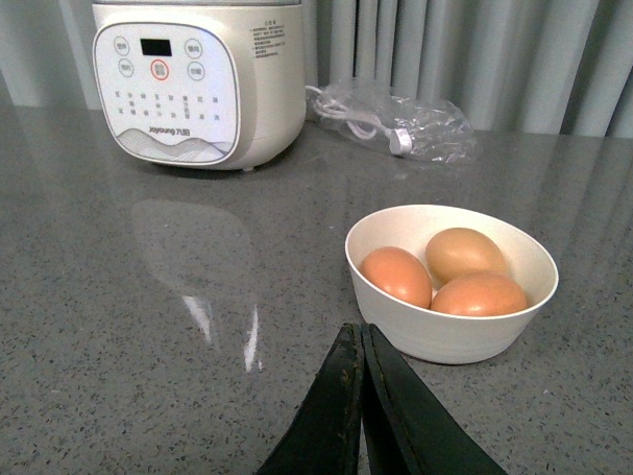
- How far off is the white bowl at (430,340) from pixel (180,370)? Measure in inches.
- 5.3 in
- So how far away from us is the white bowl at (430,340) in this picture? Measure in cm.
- 21.1 cm
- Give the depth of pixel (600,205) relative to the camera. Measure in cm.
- 41.1 cm
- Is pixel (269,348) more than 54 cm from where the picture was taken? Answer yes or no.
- No
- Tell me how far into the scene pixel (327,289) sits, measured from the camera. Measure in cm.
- 28.6 cm
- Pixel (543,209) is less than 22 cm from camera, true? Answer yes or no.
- No
